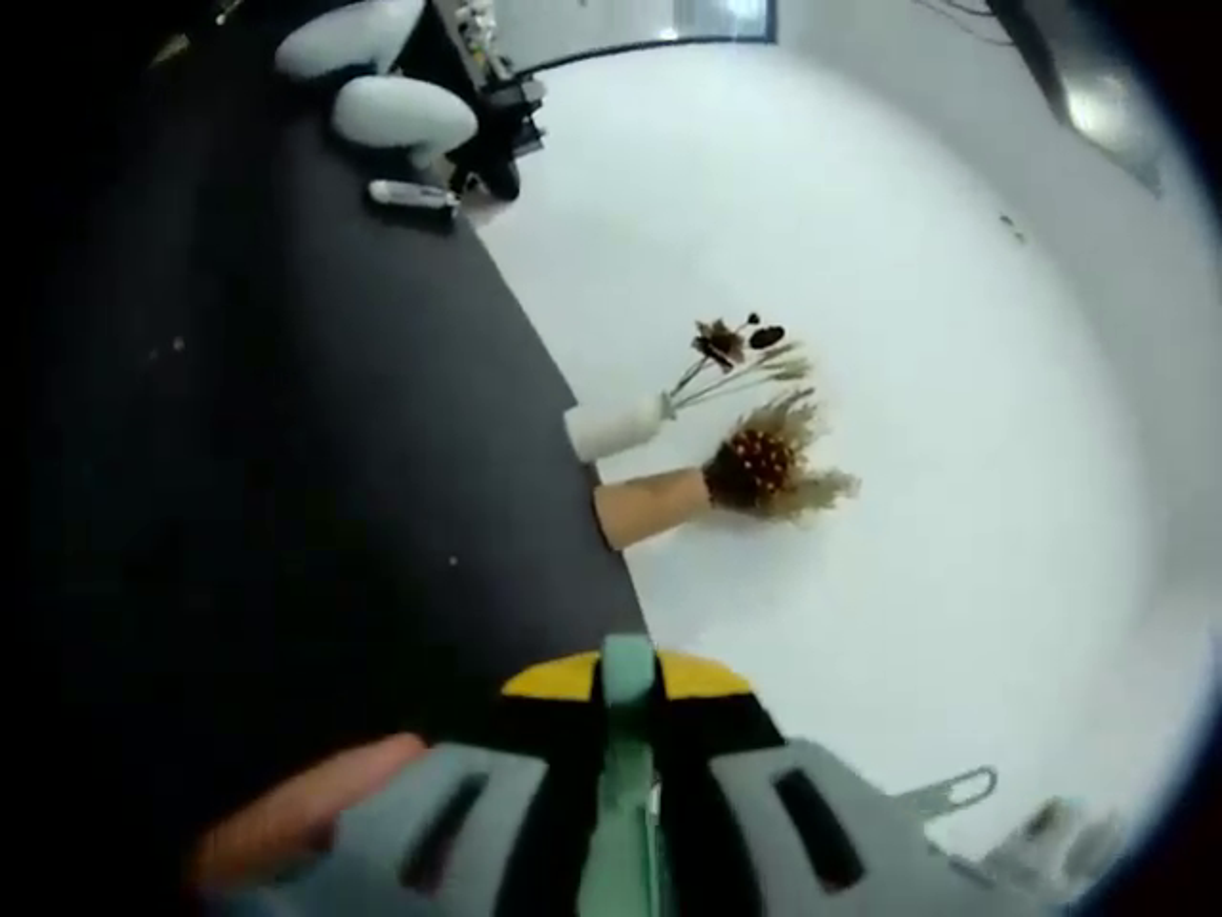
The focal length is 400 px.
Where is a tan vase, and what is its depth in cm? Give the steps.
Location: (638, 507)
Opposite edges: (643, 475), (662, 532)
Span in the image = sqrt((662 - 643)^2 + (532 - 475)^2) = 60 px
Actual span ≈ 7.3 cm
Depth = focal length * actual span / span in the image = 400 * 7.3 / 60 = 48.7 cm
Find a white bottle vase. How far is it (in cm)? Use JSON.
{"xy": [600, 430], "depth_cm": 48.9}
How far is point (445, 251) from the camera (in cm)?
22.1
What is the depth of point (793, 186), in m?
0.776
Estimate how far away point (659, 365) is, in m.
0.687
